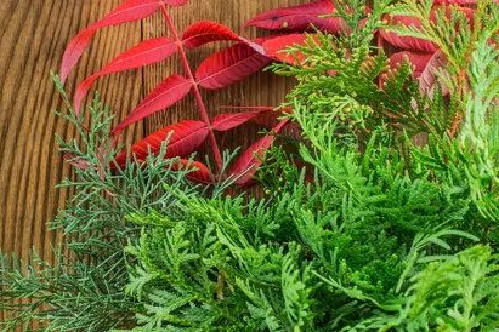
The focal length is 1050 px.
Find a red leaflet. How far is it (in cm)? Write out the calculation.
Location: (130, 62)
Edges: (75, 92), (173, 40)
Span in the image = sqrt((173 - 75)**2 + (92 - 40)**2) = 111 px
Actual span ~ 7.5 cm
Depth = focal length * actual span / span in the image = 1050 * 7.5 / 111 = 70.9 cm
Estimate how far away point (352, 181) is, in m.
0.532
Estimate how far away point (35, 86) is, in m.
0.744
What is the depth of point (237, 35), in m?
0.718
